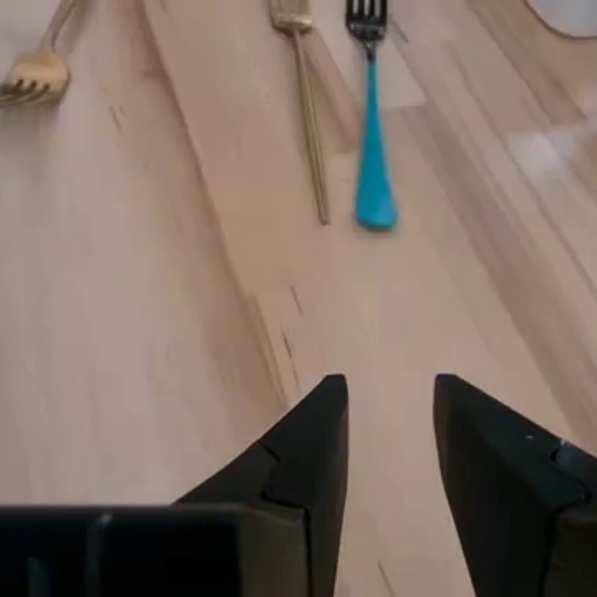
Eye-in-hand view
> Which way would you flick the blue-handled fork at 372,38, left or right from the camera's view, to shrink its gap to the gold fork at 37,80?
left
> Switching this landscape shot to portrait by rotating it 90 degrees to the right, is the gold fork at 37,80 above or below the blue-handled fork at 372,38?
above
